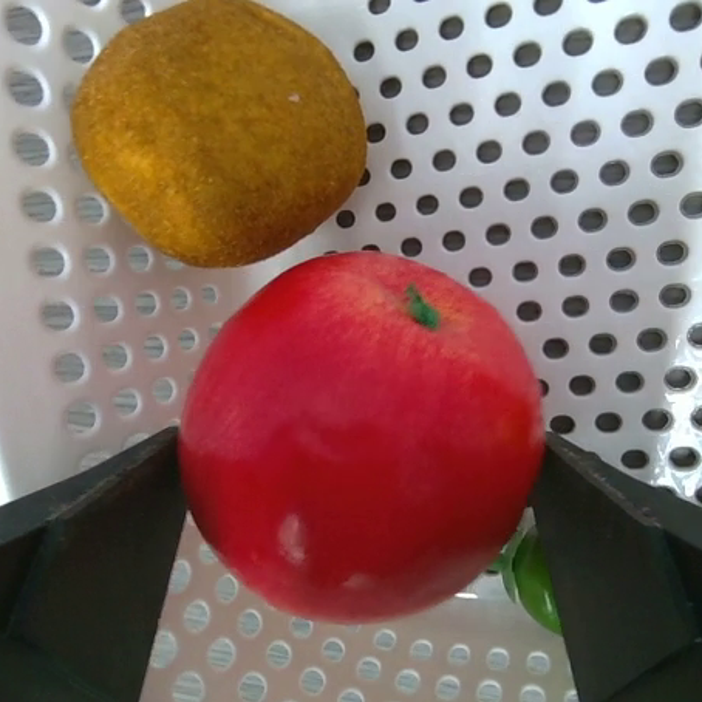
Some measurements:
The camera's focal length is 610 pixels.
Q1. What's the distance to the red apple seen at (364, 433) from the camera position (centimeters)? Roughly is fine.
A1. ~10 cm.

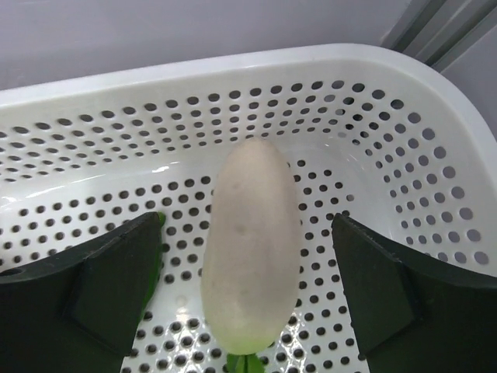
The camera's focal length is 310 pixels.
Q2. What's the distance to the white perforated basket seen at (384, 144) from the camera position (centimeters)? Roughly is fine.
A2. ~19 cm.

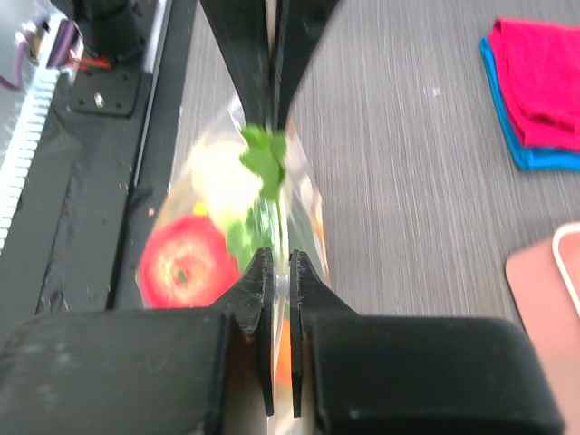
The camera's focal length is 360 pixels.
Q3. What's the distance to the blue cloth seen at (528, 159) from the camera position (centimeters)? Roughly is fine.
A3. ~44 cm.

